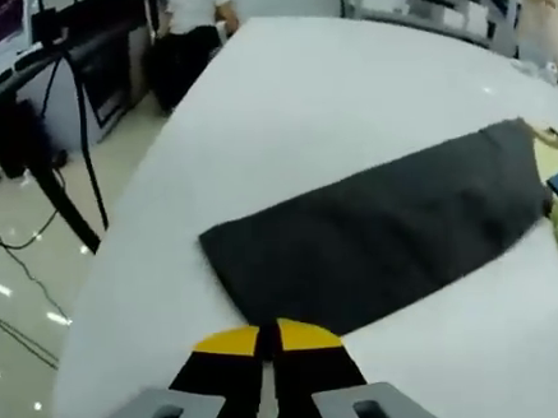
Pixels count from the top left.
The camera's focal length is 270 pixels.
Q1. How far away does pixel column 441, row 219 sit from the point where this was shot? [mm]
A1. Roughly 165 mm

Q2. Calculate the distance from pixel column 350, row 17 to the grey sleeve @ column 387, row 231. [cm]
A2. Roughly 232 cm

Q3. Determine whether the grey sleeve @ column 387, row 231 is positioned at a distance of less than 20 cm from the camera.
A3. Yes

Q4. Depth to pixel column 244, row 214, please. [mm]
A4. Roughly 182 mm

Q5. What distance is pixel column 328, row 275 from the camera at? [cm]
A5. Roughly 14 cm

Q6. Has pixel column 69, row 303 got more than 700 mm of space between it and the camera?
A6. Yes

